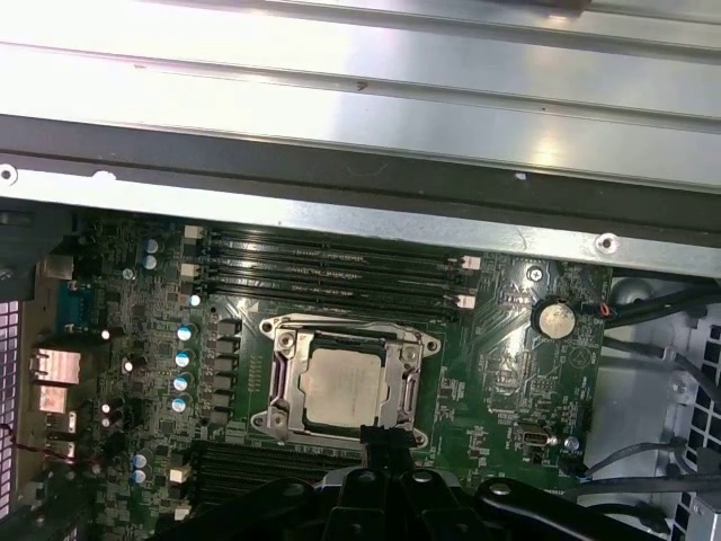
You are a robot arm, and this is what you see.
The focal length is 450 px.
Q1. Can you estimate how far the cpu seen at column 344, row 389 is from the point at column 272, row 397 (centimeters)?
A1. approx. 4.3 centimeters

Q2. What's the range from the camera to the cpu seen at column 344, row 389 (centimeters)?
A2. approx. 25.2 centimeters

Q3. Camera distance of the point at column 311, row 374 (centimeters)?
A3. approx. 25.3 centimeters

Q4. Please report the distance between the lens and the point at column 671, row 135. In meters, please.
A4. approx. 0.271 meters

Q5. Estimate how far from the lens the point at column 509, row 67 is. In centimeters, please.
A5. approx. 27.1 centimeters

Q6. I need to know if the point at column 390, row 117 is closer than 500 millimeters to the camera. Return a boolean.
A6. true

